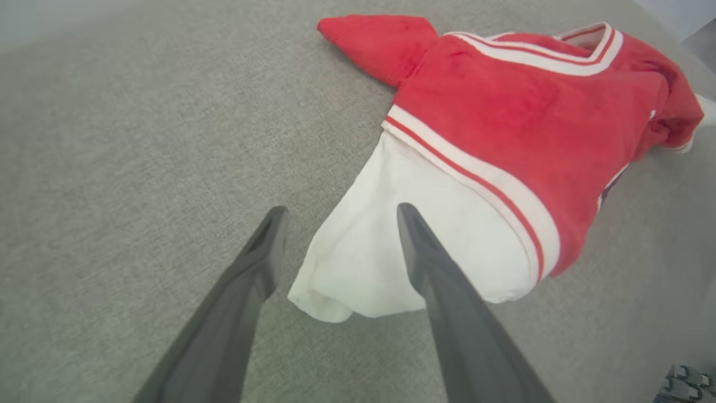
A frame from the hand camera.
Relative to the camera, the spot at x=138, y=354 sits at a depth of 12.3 cm.
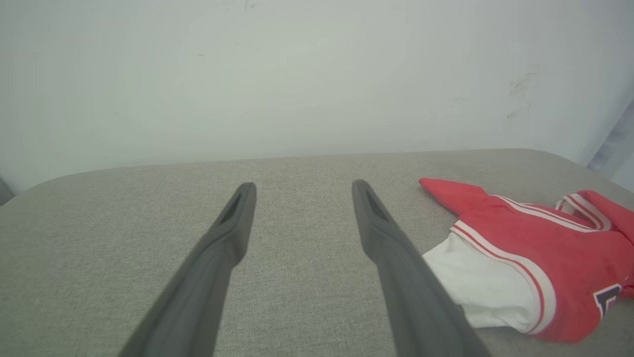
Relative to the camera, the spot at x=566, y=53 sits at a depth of 63.8 cm.
